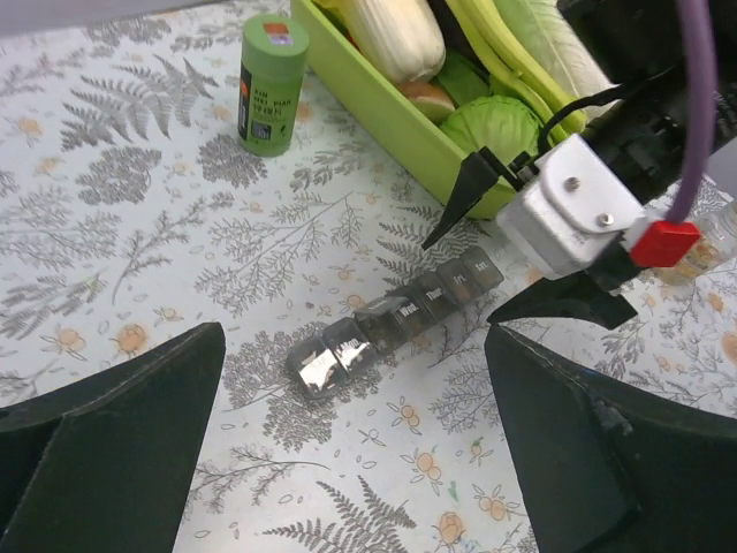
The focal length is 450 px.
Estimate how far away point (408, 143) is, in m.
0.410
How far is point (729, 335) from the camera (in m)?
0.466
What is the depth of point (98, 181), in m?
0.357
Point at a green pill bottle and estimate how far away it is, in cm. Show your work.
Pixel: (274, 40)
Endpoints: (239, 83), (301, 87)
Size in the image = √((301 − 239)² + (87 − 83)²) = 62 px
Real size ≈ 4.9 cm
Depth = focal length × real size ÷ size in the image = 450 × 4.9 ÷ 62 = 35.6 cm
